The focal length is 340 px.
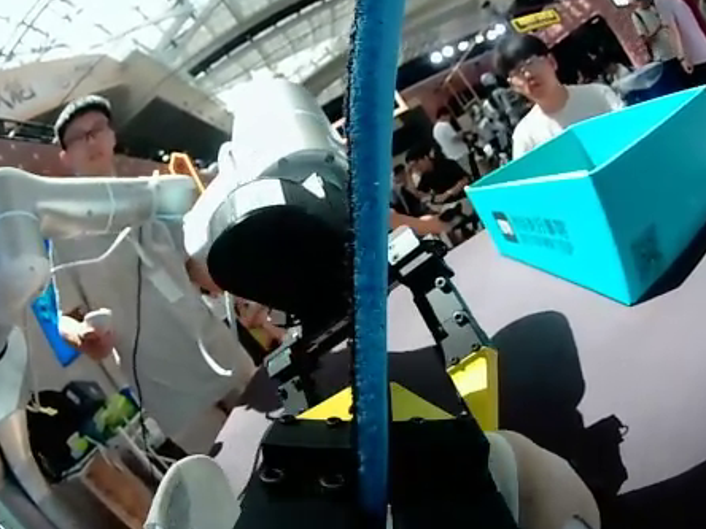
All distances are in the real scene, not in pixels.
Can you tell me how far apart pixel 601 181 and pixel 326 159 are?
0.747ft

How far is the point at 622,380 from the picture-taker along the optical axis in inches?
7.28

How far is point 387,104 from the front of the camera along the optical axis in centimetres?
5.2

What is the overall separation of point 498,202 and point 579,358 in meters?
0.274

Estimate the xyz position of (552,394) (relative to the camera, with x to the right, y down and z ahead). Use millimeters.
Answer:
(165, 110, 229)

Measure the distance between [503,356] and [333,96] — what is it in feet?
23.819

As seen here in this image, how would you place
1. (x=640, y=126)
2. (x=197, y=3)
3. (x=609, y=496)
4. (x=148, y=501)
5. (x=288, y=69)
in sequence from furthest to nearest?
(x=288, y=69) > (x=197, y=3) > (x=148, y=501) > (x=640, y=126) > (x=609, y=496)

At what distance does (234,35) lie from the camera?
4.536 meters

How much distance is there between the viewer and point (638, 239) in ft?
0.741

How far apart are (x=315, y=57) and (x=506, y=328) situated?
6.999 meters

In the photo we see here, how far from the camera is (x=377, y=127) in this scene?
0.053 m

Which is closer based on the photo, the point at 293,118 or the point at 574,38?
the point at 293,118

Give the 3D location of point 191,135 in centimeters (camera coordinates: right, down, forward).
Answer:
(-307.7, -239.9, 546.4)

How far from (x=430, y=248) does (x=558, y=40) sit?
6574mm

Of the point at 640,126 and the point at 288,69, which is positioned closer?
the point at 640,126

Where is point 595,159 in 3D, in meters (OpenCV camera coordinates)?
(0.489, -0.216, 0.526)

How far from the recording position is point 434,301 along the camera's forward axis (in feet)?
0.512

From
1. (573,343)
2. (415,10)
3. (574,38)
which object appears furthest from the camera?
(415,10)

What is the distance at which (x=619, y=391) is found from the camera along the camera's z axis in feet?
0.588

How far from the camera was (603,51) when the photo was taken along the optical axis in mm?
3701

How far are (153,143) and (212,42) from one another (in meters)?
2.033

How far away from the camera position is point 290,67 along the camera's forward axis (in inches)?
227.08

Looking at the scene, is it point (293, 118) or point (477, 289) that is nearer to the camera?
point (293, 118)
